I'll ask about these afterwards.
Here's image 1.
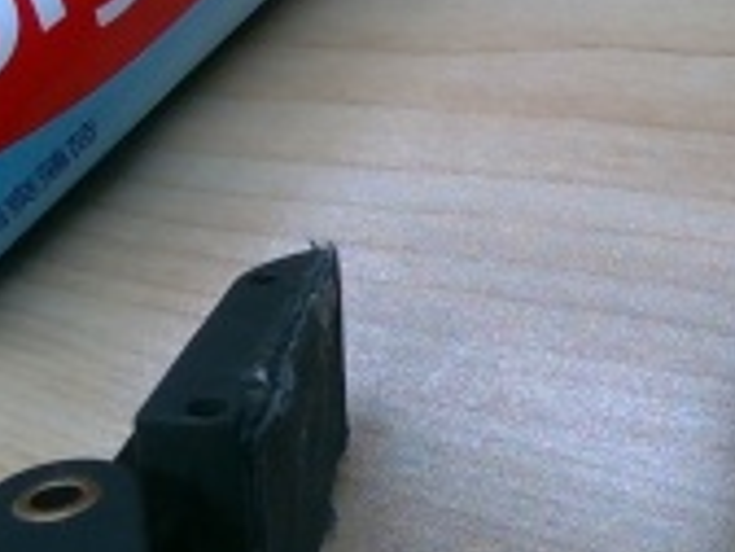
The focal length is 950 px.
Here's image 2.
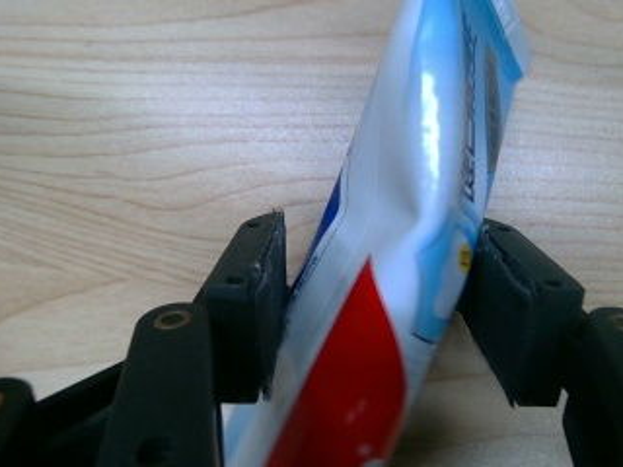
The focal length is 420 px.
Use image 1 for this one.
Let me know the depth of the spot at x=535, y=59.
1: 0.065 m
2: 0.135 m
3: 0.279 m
2
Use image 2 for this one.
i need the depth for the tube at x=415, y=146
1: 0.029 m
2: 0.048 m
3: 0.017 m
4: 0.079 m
4
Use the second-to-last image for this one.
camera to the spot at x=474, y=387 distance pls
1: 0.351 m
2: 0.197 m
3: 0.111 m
3
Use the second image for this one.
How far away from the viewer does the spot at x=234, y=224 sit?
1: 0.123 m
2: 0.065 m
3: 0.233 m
1
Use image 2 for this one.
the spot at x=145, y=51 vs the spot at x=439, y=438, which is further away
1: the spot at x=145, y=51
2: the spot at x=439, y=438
1
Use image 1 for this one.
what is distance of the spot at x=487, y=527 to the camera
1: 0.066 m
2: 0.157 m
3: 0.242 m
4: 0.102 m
4
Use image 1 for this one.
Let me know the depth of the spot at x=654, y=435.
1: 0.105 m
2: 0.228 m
1
